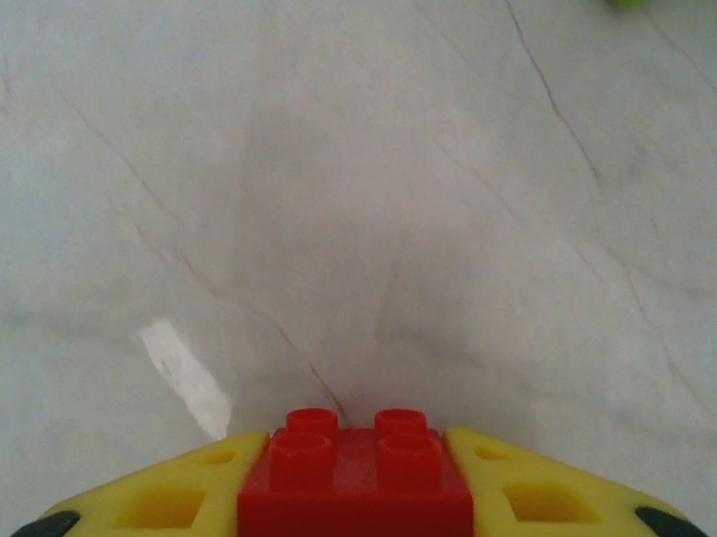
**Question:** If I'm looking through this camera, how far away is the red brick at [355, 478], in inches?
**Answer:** 2.7 inches, roughly.

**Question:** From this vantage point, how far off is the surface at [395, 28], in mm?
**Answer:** Approximately 99 millimetres.

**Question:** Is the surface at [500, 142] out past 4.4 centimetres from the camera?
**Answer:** Yes.

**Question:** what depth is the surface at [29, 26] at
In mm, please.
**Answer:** The depth is 105 millimetres.

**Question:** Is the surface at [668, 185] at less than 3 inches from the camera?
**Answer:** No.

